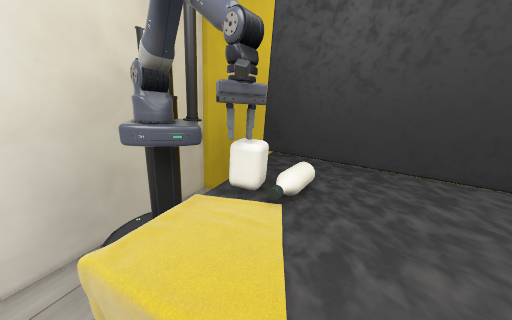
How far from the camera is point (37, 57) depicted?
2.671ft

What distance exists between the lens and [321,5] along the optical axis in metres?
0.69

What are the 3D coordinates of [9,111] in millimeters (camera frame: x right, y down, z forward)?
(-1049, -206, 772)

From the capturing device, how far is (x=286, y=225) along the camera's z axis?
358 mm

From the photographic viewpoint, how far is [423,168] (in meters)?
0.69

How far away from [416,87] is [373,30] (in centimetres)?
25.4

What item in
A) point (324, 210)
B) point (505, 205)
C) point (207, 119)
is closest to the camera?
point (324, 210)

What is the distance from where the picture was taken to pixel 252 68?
1.262 ft

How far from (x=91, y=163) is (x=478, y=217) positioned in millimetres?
1647

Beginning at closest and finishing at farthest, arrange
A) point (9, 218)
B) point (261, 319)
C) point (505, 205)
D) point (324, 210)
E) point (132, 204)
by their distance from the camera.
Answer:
1. point (261, 319)
2. point (324, 210)
3. point (505, 205)
4. point (9, 218)
5. point (132, 204)

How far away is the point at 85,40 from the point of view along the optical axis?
950 millimetres

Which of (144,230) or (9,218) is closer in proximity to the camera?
(144,230)

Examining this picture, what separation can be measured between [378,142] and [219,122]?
142.7cm

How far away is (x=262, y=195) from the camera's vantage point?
1.539 ft

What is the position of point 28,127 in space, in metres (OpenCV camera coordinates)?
(-1.038, -0.148, 0.827)

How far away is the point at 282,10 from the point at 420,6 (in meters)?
0.47

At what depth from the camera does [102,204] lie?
1.17m

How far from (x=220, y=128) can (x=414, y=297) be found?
69.64 inches

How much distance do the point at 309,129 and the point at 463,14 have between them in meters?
0.56

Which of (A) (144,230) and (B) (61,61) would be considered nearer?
(A) (144,230)

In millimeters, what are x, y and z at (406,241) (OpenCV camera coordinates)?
(281, 152, 338)

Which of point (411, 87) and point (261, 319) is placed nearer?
point (261, 319)

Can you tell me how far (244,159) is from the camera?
1.500 feet
